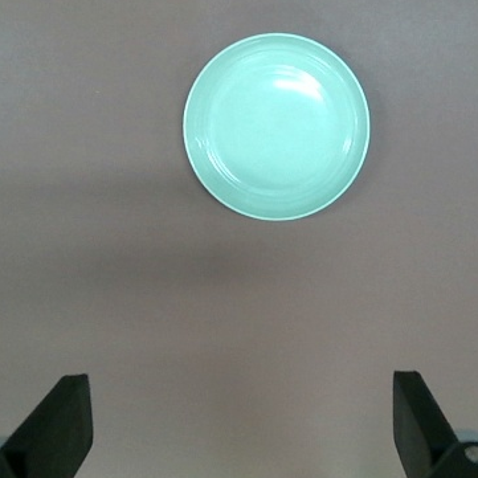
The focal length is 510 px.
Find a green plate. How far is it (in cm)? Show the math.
Position in the image: (277, 114)
Opposite edges: (276, 33), (276, 220)
Size in the image = 220 - 33 = 187 px
True size ~ 19.7 cm
Depth = focal length * true size / size in the image = 510 * 19.7 / 187 = 53.7 cm
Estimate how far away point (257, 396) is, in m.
0.627
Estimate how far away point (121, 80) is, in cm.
56.2
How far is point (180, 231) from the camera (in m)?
0.591
